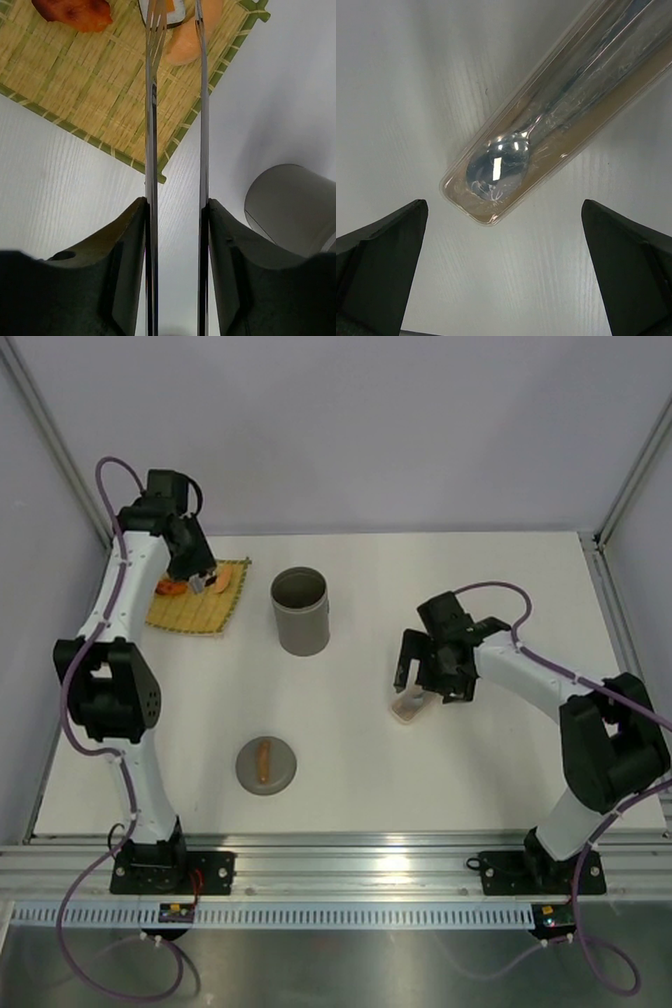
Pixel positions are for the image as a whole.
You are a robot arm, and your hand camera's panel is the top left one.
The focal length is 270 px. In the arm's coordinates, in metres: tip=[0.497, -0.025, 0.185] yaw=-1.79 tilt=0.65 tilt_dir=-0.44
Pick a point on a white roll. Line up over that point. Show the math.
White roll: pixel (176, 10)
Spot straight below the gripper: (156, 156)
Error right in the image: about 0.019 m
Error up in the image: about 0.141 m
Image right, in the arm's axes = (cos(yaw), sin(yaw)) = (cos(-1.79), sin(-1.79)) = (-0.217, -0.976)
Image up, in the arm's axes = (-sin(yaw), cos(yaw)) = (0.976, -0.217)
Move = error right * image right + error up * image up = 0.019 * (-0.217, -0.976) + 0.141 * (0.976, -0.217) = (0.133, -0.049) m
Target = tip + move = (0.497, -0.025) + (0.133, -0.049) = (0.630, -0.074) m
Distance to move = sqrt(0.133^2 + (-0.049)^2) = 0.142 m
Lined up to begin with (within 0.02 m)? 0.142 >= 0.02, so no
